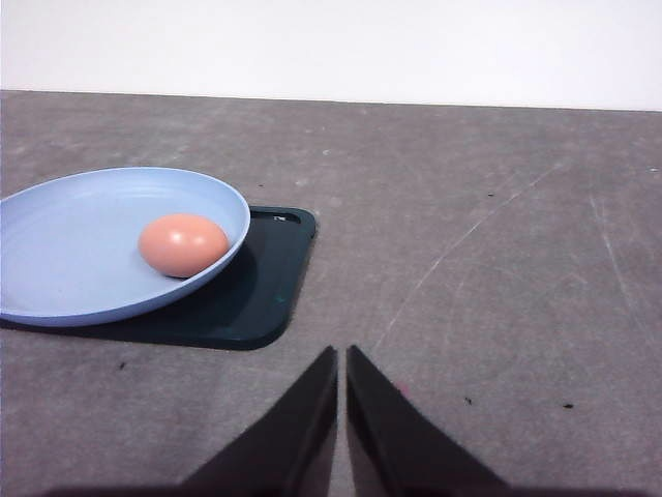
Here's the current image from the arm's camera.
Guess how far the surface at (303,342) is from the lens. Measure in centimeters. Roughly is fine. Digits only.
29
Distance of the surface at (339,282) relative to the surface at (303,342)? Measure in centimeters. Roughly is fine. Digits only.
6
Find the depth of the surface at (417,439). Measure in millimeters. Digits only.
77
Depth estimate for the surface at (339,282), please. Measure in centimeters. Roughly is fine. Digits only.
34
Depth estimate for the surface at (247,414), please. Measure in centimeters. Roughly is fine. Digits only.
24
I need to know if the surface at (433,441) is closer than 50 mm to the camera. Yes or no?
No
